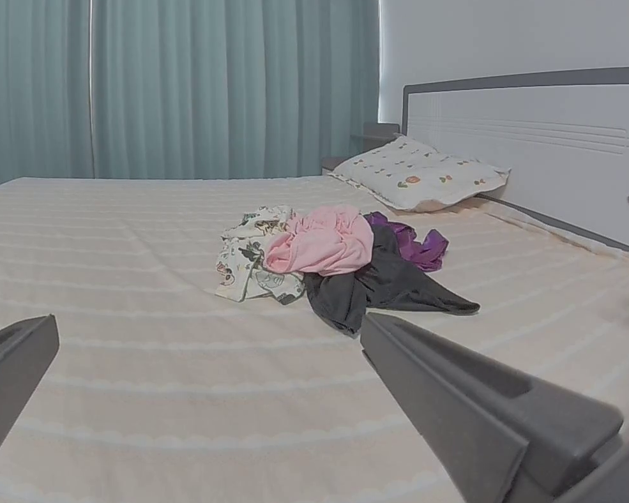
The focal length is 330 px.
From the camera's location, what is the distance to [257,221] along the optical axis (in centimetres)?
70.3

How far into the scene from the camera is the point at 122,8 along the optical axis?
1.230 metres

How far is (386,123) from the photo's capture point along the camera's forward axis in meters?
1.845

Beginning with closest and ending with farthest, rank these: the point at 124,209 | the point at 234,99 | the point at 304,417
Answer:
the point at 304,417 → the point at 124,209 → the point at 234,99

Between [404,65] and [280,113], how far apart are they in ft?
2.402

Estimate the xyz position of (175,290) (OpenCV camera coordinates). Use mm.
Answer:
(-237, 76, 559)

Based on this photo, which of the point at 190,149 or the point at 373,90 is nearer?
the point at 190,149

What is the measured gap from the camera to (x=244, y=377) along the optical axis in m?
0.407

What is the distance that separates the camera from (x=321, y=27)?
1.645 m

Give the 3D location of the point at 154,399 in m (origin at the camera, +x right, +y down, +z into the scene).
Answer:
(-0.166, 0.176, 0.344)

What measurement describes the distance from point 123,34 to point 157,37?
0.639 ft

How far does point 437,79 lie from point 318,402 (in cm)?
147.4

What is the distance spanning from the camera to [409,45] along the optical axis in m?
1.527

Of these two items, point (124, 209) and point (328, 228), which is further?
point (124, 209)

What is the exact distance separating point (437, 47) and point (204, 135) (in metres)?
1.269

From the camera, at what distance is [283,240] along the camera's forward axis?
2.064 feet

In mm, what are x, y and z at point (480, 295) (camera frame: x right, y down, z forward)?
(311, 91, 638)

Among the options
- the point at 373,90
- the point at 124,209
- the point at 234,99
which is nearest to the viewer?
the point at 124,209

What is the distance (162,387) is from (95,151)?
1.667m

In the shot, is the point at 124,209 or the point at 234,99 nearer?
the point at 124,209

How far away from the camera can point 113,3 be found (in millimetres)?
1199

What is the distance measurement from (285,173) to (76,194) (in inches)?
46.45

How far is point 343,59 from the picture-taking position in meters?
1.769
